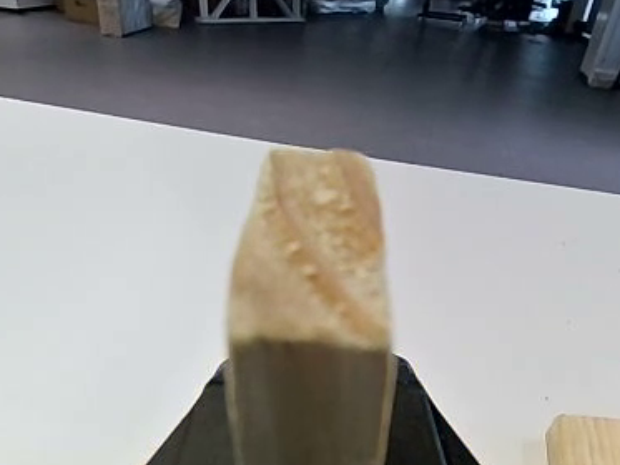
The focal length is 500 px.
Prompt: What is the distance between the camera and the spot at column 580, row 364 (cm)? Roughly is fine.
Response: Roughly 26 cm from the viewpoint.

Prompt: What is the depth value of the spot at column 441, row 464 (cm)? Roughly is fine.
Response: Its depth is about 6 cm.

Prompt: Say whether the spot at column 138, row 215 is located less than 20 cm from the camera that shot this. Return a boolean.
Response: false

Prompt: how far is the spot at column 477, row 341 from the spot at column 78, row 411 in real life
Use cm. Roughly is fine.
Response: ~20 cm

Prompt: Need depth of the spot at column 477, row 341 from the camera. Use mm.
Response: The depth is 272 mm.

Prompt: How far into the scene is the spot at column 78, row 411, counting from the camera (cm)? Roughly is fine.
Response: Maybe 21 cm.

